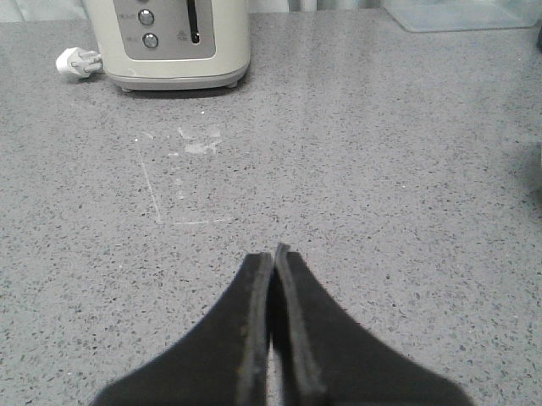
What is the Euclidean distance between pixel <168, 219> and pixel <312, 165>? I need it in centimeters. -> 12.4cm
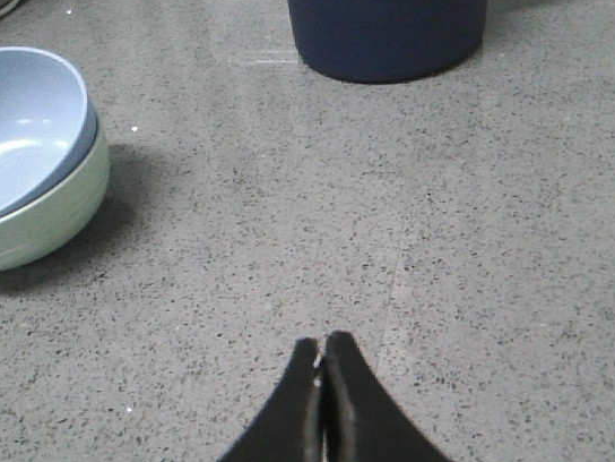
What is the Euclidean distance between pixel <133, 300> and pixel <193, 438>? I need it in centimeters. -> 9.2cm
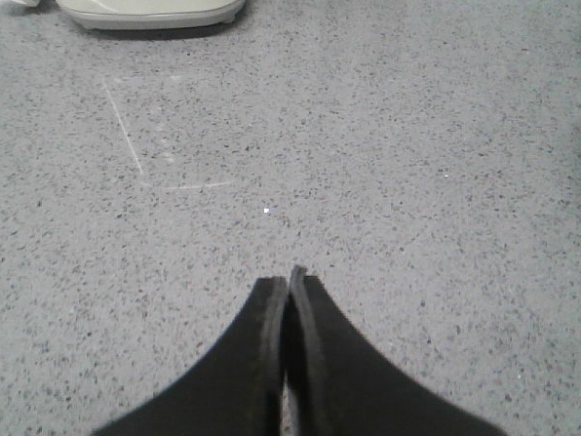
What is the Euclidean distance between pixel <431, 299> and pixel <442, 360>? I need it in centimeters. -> 3.1cm
